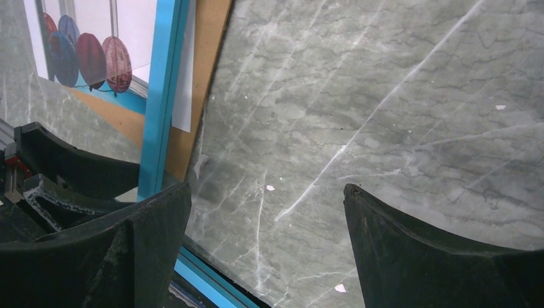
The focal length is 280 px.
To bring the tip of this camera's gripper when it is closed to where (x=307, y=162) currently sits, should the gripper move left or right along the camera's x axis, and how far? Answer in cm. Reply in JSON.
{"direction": "right", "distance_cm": 3.0}

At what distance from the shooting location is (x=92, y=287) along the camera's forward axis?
7.1 cm

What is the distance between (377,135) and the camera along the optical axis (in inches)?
7.58

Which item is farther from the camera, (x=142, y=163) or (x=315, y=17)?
(x=142, y=163)

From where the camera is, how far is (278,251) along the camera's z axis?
0.266 m

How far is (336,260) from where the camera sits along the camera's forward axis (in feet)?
0.776

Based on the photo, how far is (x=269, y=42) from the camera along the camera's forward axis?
0.213 m

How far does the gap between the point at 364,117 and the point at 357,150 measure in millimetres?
24

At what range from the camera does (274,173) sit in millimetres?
244

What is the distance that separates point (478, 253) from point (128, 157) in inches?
14.61

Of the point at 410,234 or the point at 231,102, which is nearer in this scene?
the point at 410,234

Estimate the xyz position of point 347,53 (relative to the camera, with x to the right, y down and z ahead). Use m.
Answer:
(0.048, -0.067, 0.188)

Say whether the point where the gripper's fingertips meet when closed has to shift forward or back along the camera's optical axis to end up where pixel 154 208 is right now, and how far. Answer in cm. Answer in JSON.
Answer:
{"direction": "back", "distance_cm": 4.5}

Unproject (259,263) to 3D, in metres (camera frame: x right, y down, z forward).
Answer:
(-0.018, 0.113, 0.283)

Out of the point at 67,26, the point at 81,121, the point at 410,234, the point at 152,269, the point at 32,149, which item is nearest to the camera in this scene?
the point at 410,234

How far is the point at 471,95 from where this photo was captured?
0.525 feet

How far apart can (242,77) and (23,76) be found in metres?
0.421

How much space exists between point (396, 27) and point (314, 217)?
152 millimetres

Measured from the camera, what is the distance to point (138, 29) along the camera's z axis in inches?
10.80

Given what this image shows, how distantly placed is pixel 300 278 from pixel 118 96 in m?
0.281

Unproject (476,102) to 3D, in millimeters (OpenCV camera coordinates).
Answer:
(116, -29, 160)

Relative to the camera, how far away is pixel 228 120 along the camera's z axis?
0.254m

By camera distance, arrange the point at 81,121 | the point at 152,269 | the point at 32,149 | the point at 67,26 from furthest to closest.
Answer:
the point at 81,121 > the point at 67,26 > the point at 32,149 > the point at 152,269

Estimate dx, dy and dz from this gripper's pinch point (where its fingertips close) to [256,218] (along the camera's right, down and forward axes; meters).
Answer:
(-0.014, 0.045, 0.119)

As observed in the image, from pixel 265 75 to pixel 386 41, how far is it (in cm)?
9.2

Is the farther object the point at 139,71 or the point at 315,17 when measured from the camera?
the point at 139,71

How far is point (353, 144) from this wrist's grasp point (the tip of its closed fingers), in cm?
8.5
